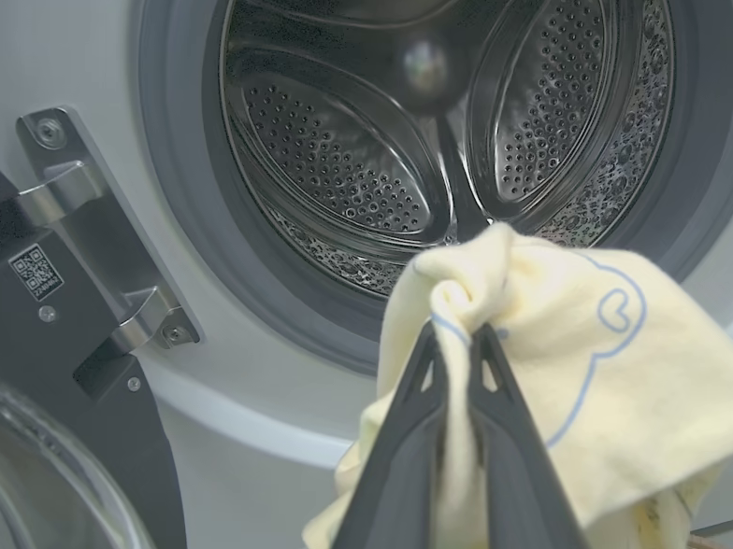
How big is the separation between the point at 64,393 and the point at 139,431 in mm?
51

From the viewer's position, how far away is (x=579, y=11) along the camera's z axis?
48.7 cm

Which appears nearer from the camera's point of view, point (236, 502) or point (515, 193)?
point (236, 502)

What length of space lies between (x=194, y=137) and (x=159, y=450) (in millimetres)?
167

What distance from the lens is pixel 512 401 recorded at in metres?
0.076

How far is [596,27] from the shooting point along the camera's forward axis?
0.488 m

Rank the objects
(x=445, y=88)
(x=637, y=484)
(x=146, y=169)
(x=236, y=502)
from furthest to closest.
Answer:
(x=445, y=88)
(x=236, y=502)
(x=146, y=169)
(x=637, y=484)

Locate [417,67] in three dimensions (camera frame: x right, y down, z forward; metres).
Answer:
(0.059, -0.242, 0.535)

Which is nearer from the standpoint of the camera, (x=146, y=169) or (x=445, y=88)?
(x=146, y=169)

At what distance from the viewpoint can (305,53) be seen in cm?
52.7

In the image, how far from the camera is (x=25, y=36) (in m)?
0.222

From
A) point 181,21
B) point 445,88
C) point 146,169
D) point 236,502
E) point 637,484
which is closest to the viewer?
point 637,484

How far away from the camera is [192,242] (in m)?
0.274

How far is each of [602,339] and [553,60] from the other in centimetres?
53.4

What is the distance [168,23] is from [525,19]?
435 millimetres

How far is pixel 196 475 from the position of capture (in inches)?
13.65

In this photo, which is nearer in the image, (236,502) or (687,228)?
(687,228)

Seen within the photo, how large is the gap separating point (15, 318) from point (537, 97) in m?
0.551

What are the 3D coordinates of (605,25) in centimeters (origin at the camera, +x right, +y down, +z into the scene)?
(26.9, -28.6, 48.3)

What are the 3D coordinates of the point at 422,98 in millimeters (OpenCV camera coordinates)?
(67, -213, 556)

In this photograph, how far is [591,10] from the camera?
0.483m

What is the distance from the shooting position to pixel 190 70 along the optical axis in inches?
8.90

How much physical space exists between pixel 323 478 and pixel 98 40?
30.0cm
